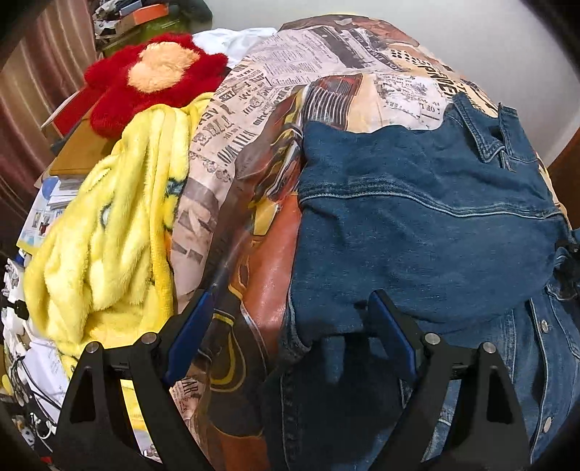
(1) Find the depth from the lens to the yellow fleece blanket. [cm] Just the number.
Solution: 12.3
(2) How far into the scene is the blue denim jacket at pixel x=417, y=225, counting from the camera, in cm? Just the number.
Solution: 14.7
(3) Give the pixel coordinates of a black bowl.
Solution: Can't see any black bowl
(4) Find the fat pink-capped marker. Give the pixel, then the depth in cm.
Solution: Not in the image
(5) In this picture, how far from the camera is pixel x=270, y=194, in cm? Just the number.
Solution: 20.9
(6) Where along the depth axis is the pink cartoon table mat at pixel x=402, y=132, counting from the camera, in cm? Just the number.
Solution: Pink cartoon table mat not found
